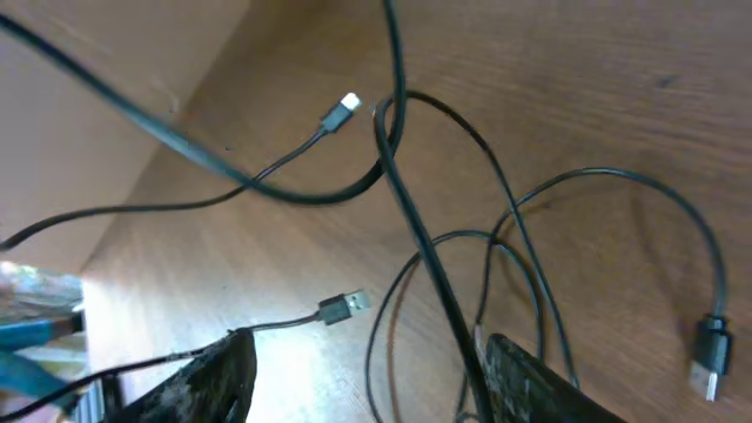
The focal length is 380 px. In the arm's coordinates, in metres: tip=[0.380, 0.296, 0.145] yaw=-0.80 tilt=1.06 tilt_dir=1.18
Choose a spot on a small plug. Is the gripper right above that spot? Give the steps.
Small plug: at (711, 351)
Spot straight below the gripper: (539, 387)
Error right in the image: about 0.077 m
Error up in the image: about 0.012 m
Image right, in the arm's axes = (cos(yaw), sin(yaw)) = (cos(-0.80), sin(-0.80)) = (0.697, -0.717)
Image up, in the arm's axes = (-sin(yaw), cos(yaw)) = (0.717, 0.697)
Move = error right * image right + error up * image up = 0.077 * (0.697, -0.717) + 0.012 * (0.717, 0.697) = (0.062, -0.047) m
New position = tip + move = (0.380, 0.296) + (0.062, -0.047) = (0.442, 0.249) m
Length of the move = sqrt(0.062^2 + (-0.047)^2) = 0.078 m
Lined up (within 0.02 m)? 0.078 >= 0.02, so no
